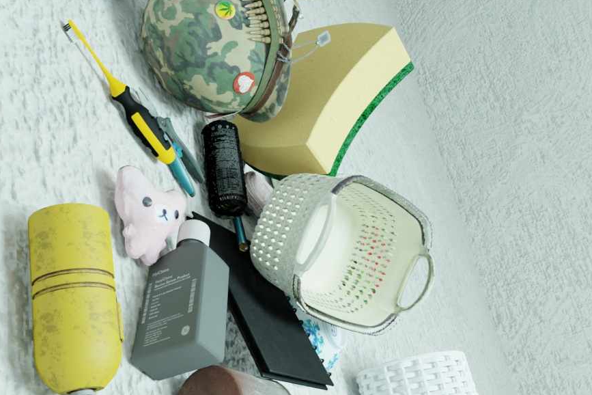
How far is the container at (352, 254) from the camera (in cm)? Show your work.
Edges: (250, 255), (431, 255)
True size across the view ≈ 23.7 cm
Size in the image = 431 − 250 = 181 px
Focal length ≈ 630 px
Depth = focal length × true size ÷ size in the image = 630 × 23.7 ÷ 181 = 82.5 cm
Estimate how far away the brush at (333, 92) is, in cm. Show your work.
Edges: (378, 24), (263, 174)
True size across the view ≈ 27.8 cm
Size in the image = √((378 − 263)² + (174 − 24)²) = 189 px
Depth = focal length × true size ÷ size in the image = 630 × 27.8 ÷ 189 = 92.7 cm
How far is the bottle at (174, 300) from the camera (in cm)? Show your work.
Edges: (198, 220), (165, 379)
True size across the view ≈ 17.0 cm
Size in the image = √((198 − 165)² + (379 − 220)²) = 162 px
Depth = focal length × true size ÷ size in the image = 630 × 17.0 ÷ 162 = 66.1 cm
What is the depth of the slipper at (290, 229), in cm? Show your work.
Edges: (293, 174), (292, 294)
True size across the view ≈ 18.3 cm
Size in the image = √((293 − 292)² + (294 − 174)²) = 120 px
Depth = focal length × true size ÷ size in the image = 630 × 18.3 ÷ 120 = 96.1 cm
